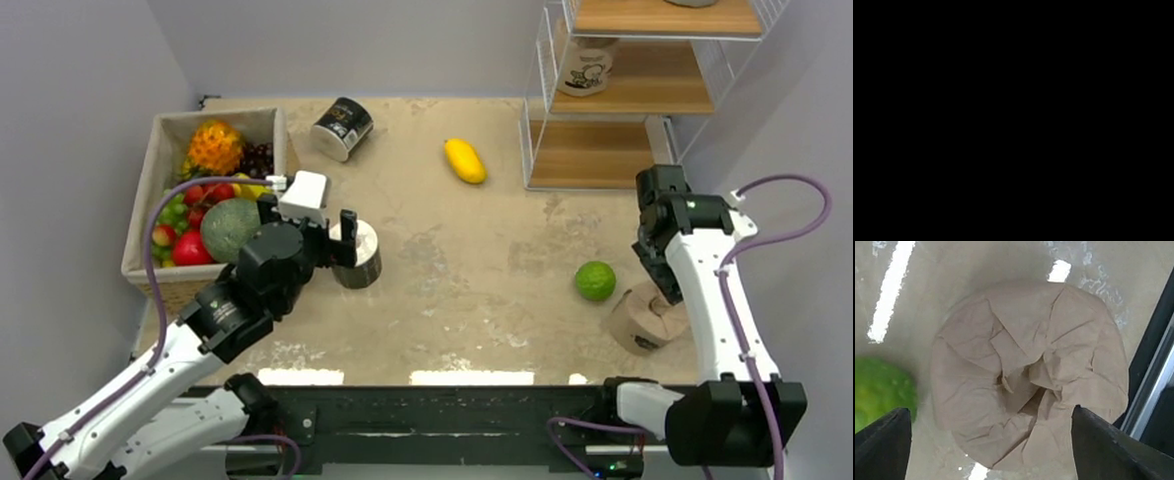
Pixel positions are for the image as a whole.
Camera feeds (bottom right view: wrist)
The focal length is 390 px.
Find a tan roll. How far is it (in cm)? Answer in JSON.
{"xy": [1031, 369], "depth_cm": 20.8}
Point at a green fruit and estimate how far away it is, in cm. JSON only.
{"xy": [860, 399], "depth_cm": 24.8}
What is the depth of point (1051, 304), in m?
0.20
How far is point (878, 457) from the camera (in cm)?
10.8
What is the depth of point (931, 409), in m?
0.32
